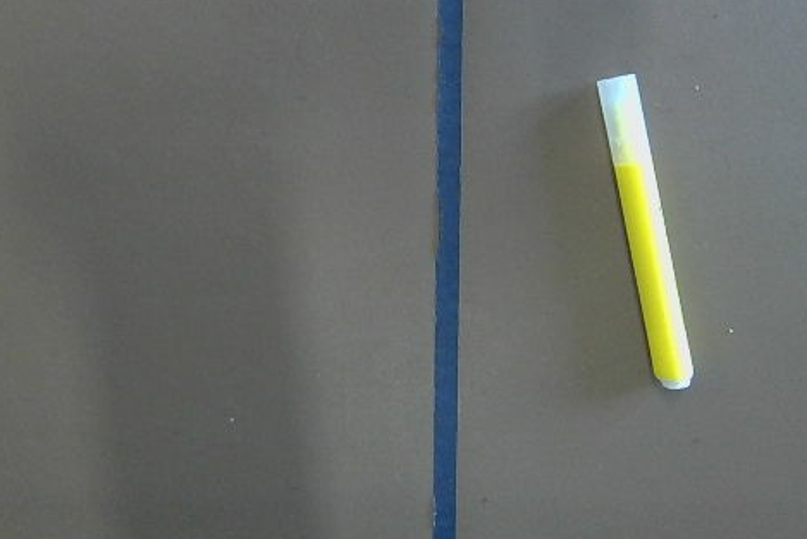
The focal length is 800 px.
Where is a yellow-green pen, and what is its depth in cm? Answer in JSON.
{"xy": [623, 117], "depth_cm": 32.7}
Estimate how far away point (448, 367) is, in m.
0.343
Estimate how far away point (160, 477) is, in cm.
34.9
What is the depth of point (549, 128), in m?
0.333
